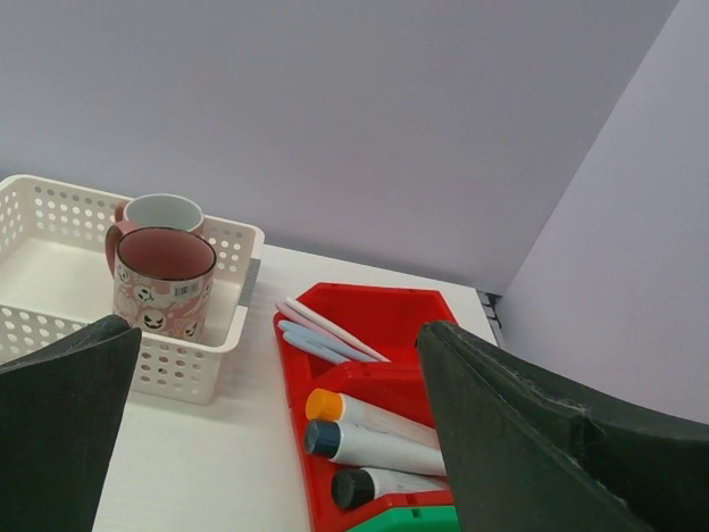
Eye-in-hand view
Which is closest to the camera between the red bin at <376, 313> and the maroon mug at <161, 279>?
the maroon mug

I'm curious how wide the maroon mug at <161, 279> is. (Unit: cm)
about 8.6 centimeters

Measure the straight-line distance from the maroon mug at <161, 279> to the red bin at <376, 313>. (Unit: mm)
about 246 millimeters

